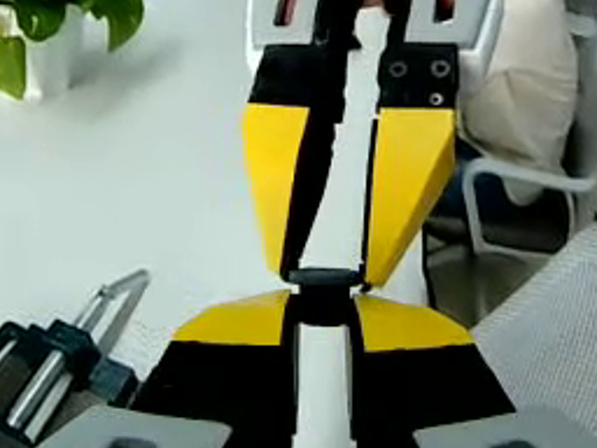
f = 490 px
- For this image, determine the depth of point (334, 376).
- 338 millimeters
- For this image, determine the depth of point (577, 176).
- 1053 millimeters
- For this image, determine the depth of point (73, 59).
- 609 millimeters
